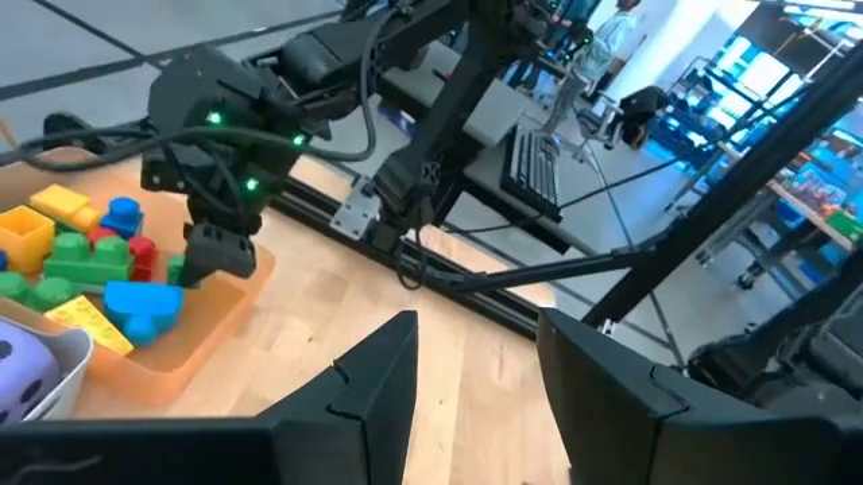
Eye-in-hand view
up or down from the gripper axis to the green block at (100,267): Down.
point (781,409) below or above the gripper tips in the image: Below.
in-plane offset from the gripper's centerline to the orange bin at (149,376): Left 23.3cm; down 15.4cm.
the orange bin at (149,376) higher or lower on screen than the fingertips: Lower.
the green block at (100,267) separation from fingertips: 43.5cm.
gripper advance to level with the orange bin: 18.4cm.
